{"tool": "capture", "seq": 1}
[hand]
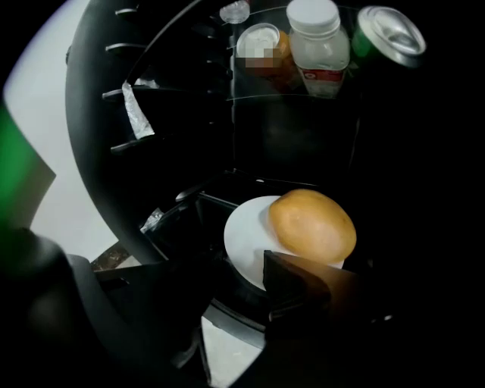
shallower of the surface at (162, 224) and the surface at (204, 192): The surface at (162, 224).
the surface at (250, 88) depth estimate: 0.196 m.
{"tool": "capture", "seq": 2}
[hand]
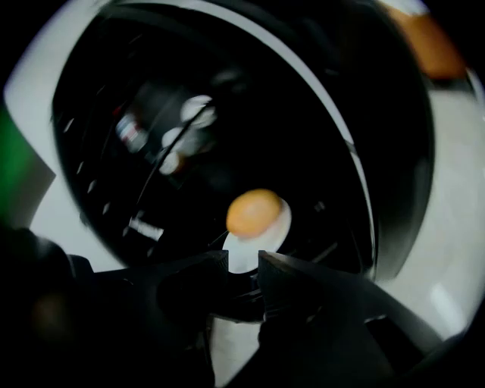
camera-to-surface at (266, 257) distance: 0.084 m.
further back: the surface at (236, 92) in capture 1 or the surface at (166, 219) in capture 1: The surface at (236, 92) in capture 1.
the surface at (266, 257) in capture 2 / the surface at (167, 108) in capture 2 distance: 0.504 m.
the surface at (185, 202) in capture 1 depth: 0.202 m.
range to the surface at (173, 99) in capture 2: 0.293 m.
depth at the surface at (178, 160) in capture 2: 0.231 m.
